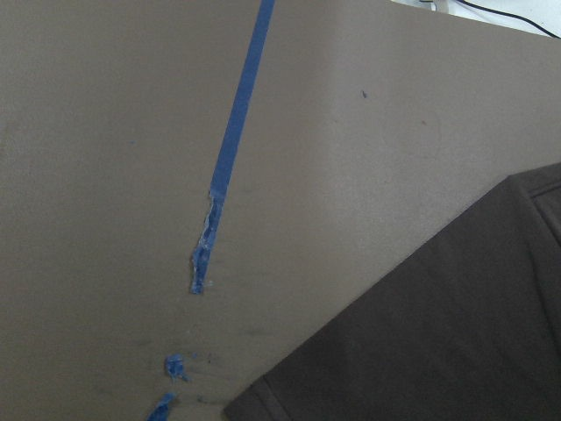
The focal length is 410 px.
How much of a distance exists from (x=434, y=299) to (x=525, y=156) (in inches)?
5.01

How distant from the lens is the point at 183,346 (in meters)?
0.195

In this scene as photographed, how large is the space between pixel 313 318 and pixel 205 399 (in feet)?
0.209

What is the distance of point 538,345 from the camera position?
216 millimetres

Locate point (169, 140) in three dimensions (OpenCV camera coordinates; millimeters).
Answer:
(-67, -43, 245)

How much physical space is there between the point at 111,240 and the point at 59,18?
173 mm

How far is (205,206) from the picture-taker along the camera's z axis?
22.9cm

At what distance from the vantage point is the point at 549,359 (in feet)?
0.699

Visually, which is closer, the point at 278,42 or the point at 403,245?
the point at 403,245

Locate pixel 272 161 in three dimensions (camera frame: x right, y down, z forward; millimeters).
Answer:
(-5, -31, 246)

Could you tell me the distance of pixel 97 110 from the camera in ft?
0.817

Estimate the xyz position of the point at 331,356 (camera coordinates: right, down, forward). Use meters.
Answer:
(0.025, 0.071, 0.201)

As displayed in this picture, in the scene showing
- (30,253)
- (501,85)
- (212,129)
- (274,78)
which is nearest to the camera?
(30,253)

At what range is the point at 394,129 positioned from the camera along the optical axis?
0.268 meters

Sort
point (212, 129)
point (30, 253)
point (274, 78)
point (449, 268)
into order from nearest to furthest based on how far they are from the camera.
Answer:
point (30, 253)
point (449, 268)
point (212, 129)
point (274, 78)

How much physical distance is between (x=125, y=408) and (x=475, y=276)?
7.54 inches

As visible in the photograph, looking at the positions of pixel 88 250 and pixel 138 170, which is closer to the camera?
pixel 88 250

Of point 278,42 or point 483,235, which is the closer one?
point 483,235

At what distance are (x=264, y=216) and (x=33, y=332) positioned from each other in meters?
0.126

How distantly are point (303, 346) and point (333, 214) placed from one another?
0.076 m

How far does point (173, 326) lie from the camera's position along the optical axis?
7.82 inches

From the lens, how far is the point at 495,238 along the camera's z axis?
241mm

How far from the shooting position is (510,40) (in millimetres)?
321
